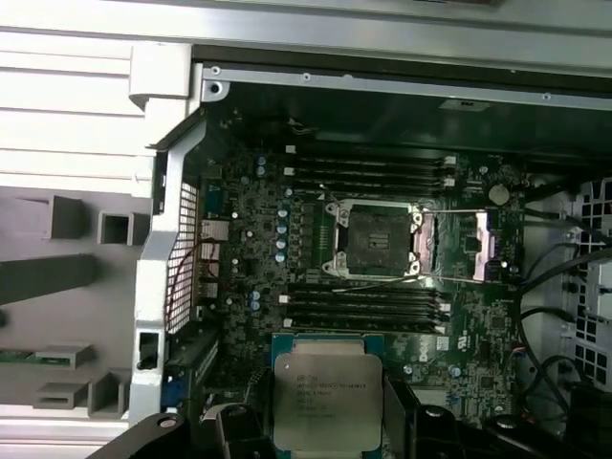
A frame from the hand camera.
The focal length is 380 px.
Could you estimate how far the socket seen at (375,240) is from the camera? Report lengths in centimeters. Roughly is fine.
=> 36
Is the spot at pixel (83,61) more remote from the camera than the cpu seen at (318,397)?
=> yes
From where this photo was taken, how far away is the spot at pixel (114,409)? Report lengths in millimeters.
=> 331
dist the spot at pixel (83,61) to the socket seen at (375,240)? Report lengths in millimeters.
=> 334
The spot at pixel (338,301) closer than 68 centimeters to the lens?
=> yes
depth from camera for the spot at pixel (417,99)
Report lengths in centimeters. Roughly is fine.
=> 23
